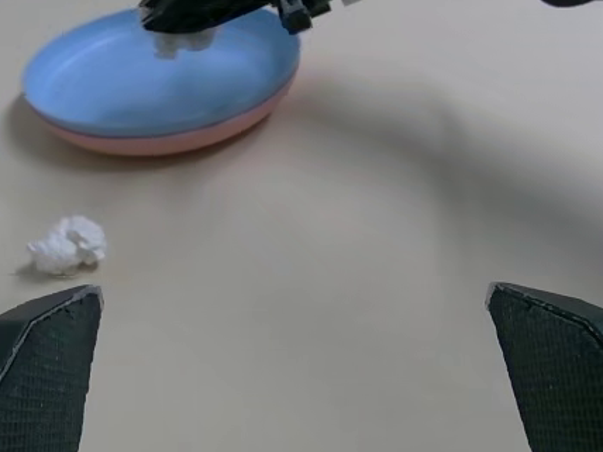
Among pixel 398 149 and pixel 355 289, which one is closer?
pixel 355 289

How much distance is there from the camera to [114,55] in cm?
43.5

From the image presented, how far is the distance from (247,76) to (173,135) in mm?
108

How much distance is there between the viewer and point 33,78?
0.373 meters

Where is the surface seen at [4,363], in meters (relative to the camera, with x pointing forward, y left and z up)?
(0.064, 0.036, -0.017)

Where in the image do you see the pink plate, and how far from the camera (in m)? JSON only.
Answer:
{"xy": [165, 138], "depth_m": 0.320}

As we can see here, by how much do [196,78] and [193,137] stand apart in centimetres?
10.3

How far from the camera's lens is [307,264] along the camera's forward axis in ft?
0.894

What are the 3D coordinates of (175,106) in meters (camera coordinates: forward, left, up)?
(0.380, 0.087, 0.082)

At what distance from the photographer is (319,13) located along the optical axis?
326 millimetres

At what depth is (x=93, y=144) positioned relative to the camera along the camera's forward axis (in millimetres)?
326

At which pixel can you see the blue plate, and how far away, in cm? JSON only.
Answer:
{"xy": [117, 78], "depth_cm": 41.1}

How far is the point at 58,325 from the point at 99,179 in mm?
267

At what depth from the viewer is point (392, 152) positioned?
0.345 metres

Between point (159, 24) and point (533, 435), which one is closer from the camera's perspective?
point (533, 435)

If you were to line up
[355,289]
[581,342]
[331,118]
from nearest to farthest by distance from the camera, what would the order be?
[581,342]
[355,289]
[331,118]

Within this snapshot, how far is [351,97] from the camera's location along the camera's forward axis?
39.3cm

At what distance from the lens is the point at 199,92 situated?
395 mm

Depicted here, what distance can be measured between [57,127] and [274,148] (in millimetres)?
134
